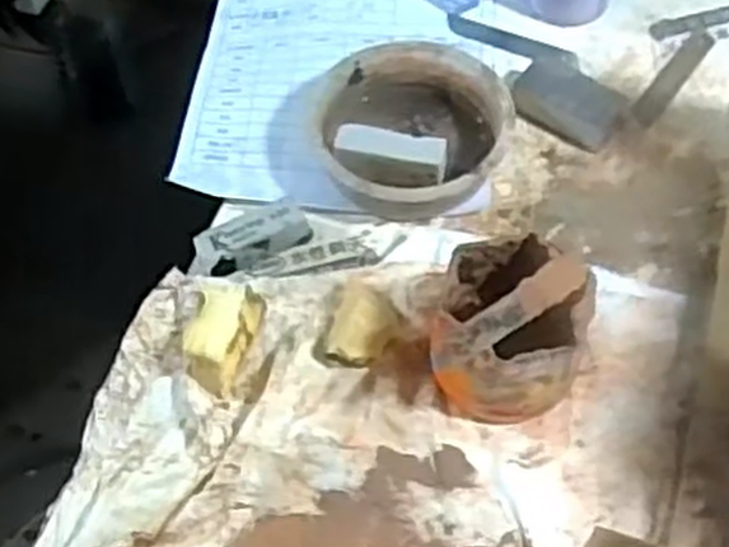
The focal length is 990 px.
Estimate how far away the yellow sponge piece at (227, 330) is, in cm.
56.5
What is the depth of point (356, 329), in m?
0.55
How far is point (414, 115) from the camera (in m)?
0.62
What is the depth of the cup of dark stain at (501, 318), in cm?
53.3
